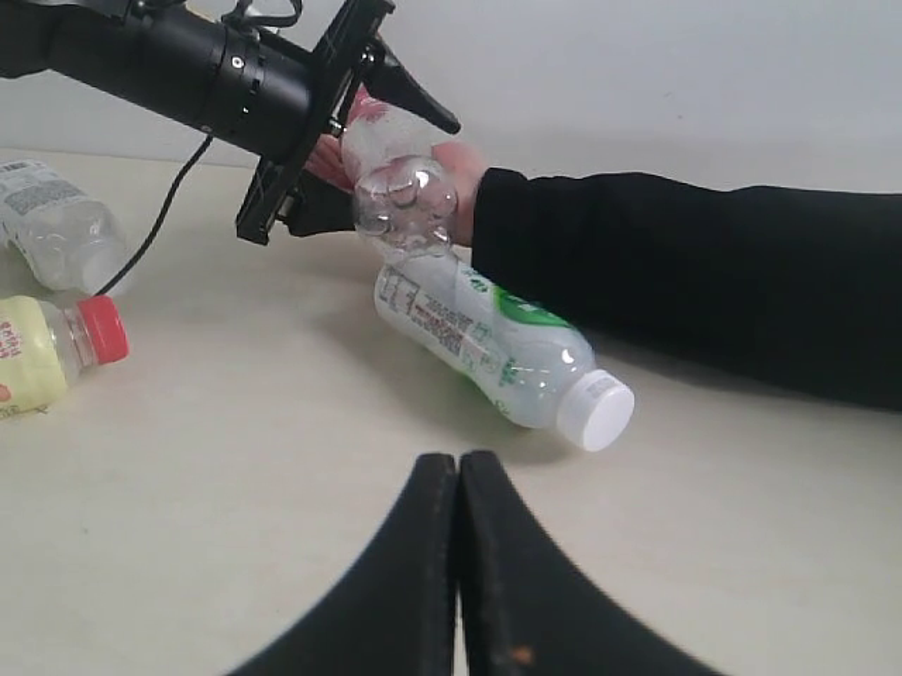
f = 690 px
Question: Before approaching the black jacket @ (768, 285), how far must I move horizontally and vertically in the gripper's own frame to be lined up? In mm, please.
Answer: Right by 185 millimeters and down by 52 millimeters

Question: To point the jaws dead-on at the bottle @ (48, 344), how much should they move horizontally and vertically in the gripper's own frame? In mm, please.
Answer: Left by 219 millimeters and down by 77 millimeters

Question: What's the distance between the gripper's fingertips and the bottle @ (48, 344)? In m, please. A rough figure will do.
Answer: Roughly 0.35 meters

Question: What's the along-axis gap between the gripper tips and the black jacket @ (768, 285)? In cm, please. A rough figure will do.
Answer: Roughly 28 centimeters

